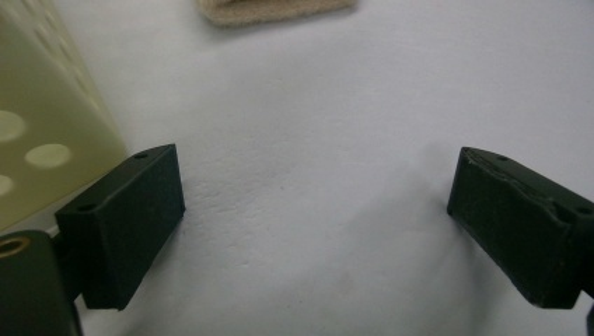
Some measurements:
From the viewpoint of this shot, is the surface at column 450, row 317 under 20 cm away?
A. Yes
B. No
A
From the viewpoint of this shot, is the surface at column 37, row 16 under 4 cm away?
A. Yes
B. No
B
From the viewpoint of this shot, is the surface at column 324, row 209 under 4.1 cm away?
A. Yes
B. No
B
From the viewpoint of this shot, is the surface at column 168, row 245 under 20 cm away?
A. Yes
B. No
A
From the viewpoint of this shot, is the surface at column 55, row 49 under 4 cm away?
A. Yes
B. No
B
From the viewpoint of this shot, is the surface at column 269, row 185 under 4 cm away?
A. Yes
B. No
B
